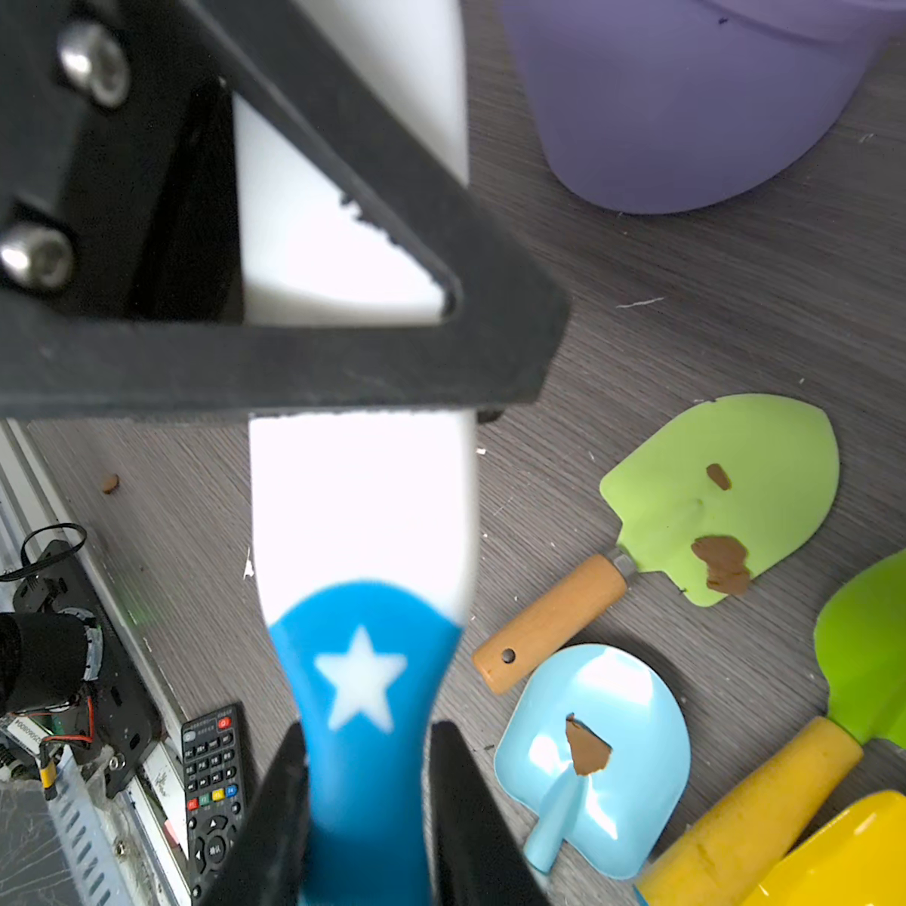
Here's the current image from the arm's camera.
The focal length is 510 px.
Query: Is the lilac bucket at (682, 96) leftwards compared to the claw? Return JSON.
Result: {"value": false}
Query: What distance is the blue starred handle at (365, 643) from the robot's fingertips? I need it in cm. Return JSON.
Result: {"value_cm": 3.5}
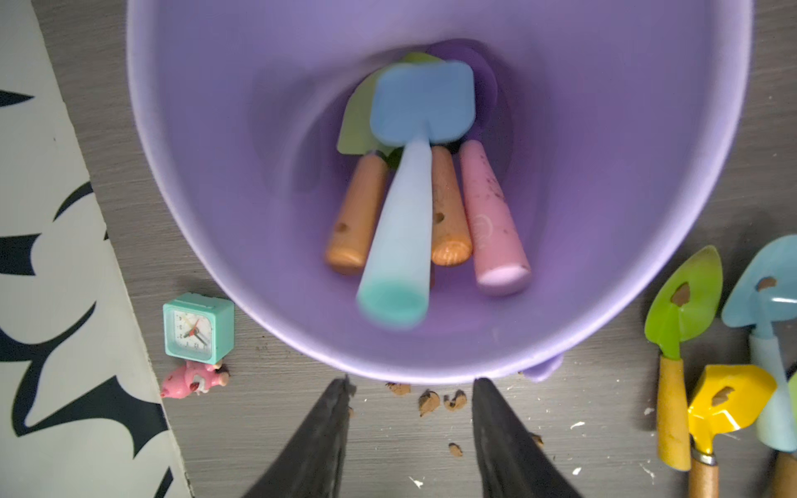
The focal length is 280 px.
Query: Is the light-blue plastic hand trowel at (424, 99) leftwards compared to the claw? Return JSON.
Result: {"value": false}
Query: What distance is the yellow handle at (671, 403) from the robot's fingertips? I need it in cm. Return JSON.
Result: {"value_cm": 33.3}
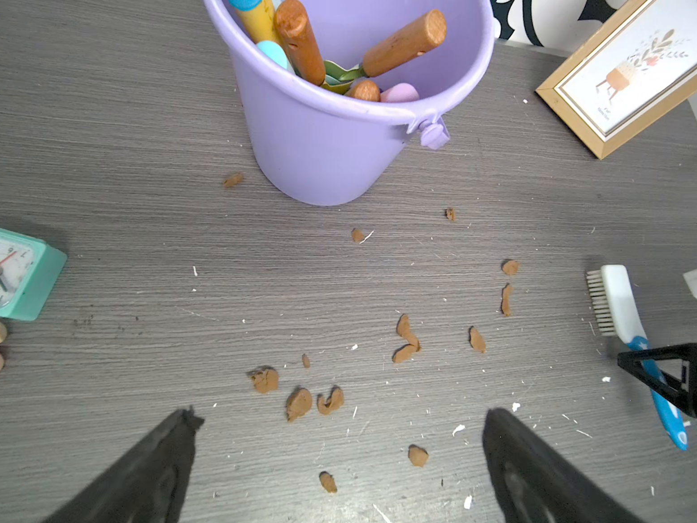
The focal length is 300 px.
Query: Is the wooden handle at (420, 36) leftwards compared to the claw? Return JSON.
Result: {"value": false}
Query: What distance is the lilac bucket at (327, 141) from the robot's fingertips? I need it in cm. Return JSON.
Result: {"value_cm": 17.0}
